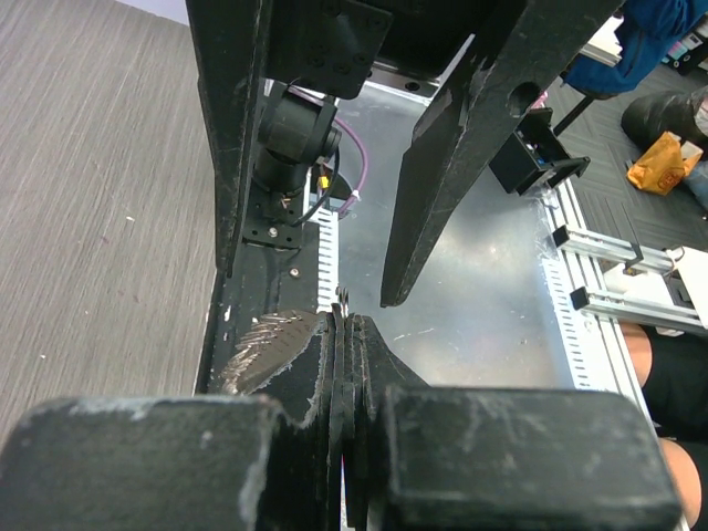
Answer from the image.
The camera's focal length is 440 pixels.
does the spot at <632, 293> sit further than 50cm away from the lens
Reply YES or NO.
YES

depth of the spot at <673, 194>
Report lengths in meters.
roughly 2.832m

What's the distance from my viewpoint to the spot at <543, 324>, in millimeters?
roughly 608mm

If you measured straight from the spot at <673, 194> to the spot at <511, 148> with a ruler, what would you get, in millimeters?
roughly 2841mm

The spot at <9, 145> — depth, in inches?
roughly 17.5in

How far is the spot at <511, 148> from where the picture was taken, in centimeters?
roughly 69.4cm

